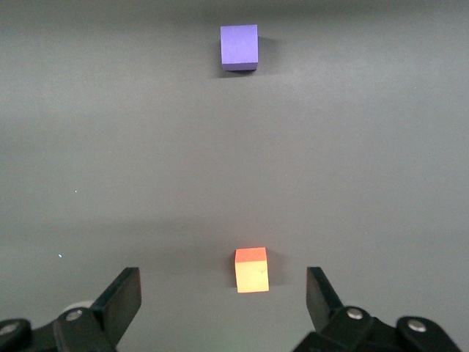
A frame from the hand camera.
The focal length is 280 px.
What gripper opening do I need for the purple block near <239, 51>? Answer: roughly 6.0 cm
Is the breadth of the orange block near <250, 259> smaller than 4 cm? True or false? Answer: false
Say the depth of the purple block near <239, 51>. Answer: roughly 47.2 cm
